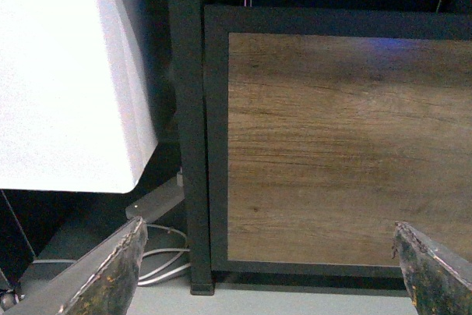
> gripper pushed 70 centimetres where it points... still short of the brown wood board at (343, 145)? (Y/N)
N
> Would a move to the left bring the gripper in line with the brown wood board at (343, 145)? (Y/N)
N
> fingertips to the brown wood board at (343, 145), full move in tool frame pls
13.5 centimetres right, then 12.5 centimetres down, then 31.3 centimetres forward
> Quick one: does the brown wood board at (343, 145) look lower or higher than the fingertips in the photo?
higher
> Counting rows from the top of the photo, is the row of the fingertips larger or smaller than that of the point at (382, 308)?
smaller
